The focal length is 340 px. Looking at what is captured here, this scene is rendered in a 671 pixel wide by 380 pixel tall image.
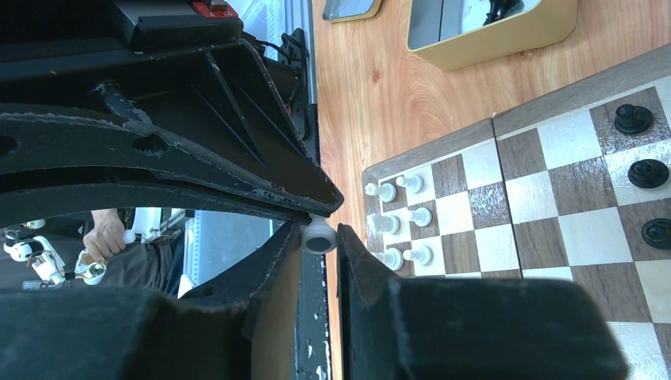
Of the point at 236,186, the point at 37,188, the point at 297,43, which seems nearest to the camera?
the point at 37,188

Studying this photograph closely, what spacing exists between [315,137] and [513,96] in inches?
10.80

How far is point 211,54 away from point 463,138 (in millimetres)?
209

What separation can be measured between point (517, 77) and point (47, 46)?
0.291 meters

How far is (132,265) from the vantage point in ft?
3.318

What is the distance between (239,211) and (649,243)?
8.09 inches

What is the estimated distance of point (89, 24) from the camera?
0.339 ft

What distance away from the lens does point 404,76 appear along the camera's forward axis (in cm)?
36.6

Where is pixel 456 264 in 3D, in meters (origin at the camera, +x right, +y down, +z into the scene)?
(0.096, 0.059, 0.261)

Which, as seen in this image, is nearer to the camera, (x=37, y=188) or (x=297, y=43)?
(x=37, y=188)

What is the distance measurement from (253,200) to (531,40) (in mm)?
240

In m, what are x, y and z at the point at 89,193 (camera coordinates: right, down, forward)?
(-0.077, 0.002, 0.106)

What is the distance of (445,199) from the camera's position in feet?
0.908

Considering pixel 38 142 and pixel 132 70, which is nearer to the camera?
pixel 38 142

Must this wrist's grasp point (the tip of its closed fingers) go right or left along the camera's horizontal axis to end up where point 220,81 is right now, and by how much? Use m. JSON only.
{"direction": "left", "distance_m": 0.036}

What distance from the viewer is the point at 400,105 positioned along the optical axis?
36.4 cm

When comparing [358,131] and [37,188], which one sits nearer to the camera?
[37,188]

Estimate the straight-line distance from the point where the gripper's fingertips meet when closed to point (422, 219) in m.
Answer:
0.158

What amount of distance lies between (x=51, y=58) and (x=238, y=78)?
0.068 metres

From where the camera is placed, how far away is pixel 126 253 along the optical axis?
3.325 feet

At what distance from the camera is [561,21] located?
231mm

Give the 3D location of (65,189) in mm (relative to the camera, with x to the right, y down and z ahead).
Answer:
(-80, 0, 100)

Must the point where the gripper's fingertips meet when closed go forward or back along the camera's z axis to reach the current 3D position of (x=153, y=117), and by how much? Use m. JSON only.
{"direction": "back", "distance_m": 0.037}

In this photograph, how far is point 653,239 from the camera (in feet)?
0.564

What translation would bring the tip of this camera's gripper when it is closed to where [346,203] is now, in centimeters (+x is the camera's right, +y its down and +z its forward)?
(2.3, 0.1, 26.3)

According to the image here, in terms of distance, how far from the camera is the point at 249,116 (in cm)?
14.1

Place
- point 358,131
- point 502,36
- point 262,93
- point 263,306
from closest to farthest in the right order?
point 263,306 → point 262,93 → point 502,36 → point 358,131
